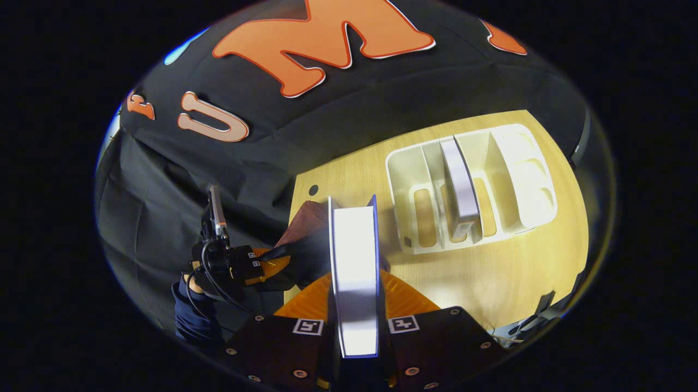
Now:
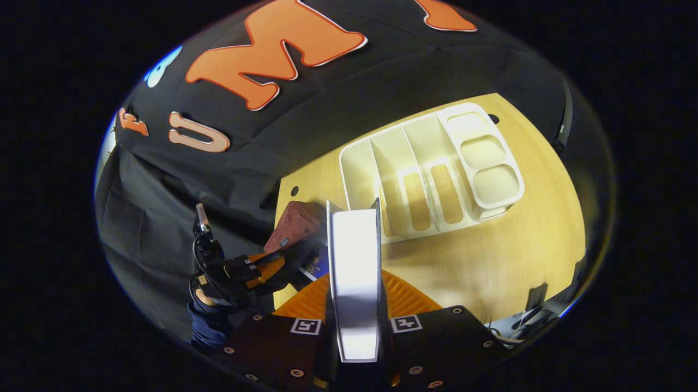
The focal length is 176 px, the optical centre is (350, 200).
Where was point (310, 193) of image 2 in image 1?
[331, 193]
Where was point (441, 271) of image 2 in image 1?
[472, 282]
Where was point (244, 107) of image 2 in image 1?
[278, 92]
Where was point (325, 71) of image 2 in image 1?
[382, 65]
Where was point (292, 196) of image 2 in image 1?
[310, 195]
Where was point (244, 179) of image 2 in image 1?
[257, 173]
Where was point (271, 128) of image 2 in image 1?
[302, 120]
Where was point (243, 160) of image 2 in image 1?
[259, 153]
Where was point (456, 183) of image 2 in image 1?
[492, 198]
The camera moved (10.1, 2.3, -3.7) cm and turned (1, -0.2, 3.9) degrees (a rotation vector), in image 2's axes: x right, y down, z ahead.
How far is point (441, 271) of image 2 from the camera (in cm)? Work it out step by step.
Match in image 1: (472, 282)
Lens distortion: too large to triangulate
Depth by eye ≈ 34.2 cm
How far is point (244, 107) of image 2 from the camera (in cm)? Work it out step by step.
Match in image 1: (278, 92)
Lens distortion: too large to triangulate
Depth by eye ≈ 35.3 cm
